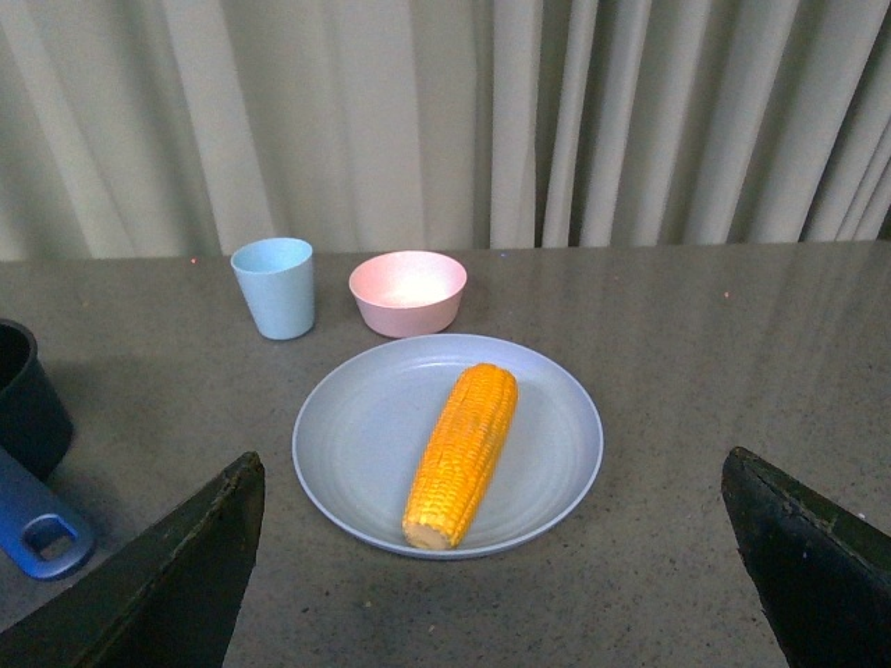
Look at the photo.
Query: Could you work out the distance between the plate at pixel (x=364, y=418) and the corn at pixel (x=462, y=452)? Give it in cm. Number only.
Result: 11.5
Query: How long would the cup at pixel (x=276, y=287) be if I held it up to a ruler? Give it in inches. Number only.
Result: 4.0
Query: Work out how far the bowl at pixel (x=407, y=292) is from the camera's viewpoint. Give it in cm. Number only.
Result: 59.9
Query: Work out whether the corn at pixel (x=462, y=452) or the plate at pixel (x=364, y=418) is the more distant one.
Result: plate
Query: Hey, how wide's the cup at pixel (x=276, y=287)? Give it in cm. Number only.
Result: 6.6
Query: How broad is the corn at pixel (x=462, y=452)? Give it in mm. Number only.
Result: 46
